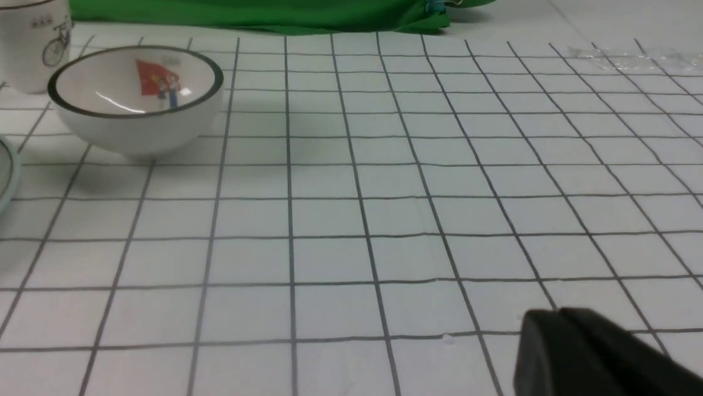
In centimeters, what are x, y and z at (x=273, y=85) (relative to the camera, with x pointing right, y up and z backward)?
(-7.2, 10.3, -52.5)

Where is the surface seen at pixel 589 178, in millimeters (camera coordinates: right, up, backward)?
(180, 15, -433)

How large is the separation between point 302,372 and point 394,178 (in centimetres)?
18.0

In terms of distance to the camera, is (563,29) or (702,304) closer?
(702,304)

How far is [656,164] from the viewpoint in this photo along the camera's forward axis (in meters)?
0.453

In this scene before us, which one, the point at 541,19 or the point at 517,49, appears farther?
the point at 541,19

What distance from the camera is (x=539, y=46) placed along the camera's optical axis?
0.644 m

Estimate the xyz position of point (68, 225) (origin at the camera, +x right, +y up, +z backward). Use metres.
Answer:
(-0.175, -0.017, -0.355)

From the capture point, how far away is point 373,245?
35.7 cm

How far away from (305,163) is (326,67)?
0.174 metres

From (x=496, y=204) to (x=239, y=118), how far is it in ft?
0.725

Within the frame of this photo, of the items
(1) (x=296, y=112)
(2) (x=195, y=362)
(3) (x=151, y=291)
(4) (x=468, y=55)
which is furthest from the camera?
(4) (x=468, y=55)

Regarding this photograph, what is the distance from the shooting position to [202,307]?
0.309 metres

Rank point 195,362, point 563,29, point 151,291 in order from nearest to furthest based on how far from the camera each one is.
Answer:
point 195,362 < point 151,291 < point 563,29

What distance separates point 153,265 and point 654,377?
29.3cm

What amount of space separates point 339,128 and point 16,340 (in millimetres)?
276

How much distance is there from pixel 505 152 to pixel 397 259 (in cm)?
16.1

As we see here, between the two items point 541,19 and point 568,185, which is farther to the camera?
point 541,19

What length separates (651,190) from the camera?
424 mm

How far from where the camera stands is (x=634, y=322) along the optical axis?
0.318m

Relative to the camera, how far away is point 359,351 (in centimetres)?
29.1

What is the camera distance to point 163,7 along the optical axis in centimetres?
61.7

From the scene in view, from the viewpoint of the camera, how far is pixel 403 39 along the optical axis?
0.634 metres
